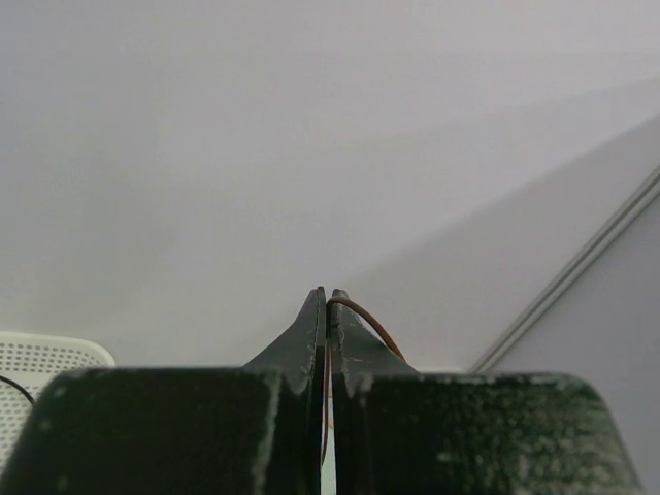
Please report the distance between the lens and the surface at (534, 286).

The camera is 90.3 cm from the surface at (534, 286).

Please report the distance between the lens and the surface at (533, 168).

The camera is 68.6 cm from the surface at (533, 168).

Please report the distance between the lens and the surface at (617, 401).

The camera is 76.3 cm from the surface at (617, 401).

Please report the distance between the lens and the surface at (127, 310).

The camera is 65.1 cm from the surface at (127, 310).

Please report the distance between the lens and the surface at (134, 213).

The camera is 54.9 cm from the surface at (134, 213).

